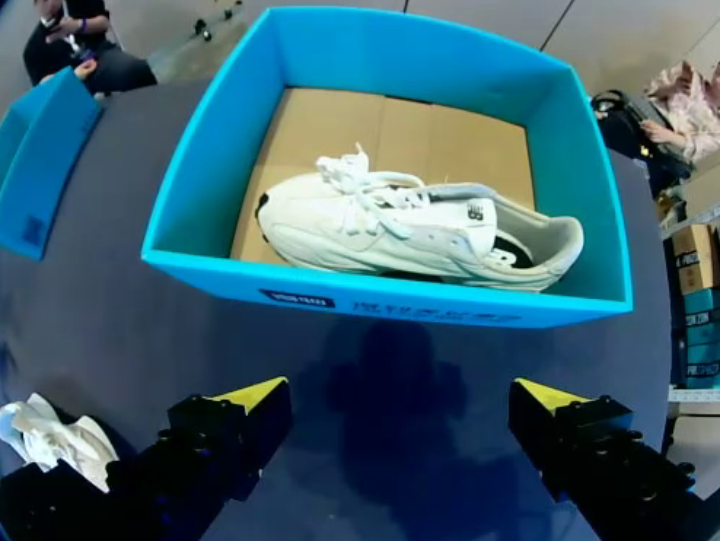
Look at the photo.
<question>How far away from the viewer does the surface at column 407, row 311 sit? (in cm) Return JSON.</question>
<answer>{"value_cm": 24.1}</answer>
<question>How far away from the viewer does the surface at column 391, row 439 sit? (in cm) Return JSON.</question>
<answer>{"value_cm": 27.6}</answer>
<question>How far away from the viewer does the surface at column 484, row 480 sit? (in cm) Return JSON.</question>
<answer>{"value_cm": 26.3}</answer>
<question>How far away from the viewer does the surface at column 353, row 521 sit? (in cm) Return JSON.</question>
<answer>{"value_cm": 25.0}</answer>
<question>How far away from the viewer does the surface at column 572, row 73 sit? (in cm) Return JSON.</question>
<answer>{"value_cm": 24.3}</answer>
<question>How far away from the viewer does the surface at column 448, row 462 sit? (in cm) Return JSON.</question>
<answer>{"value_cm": 26.9}</answer>
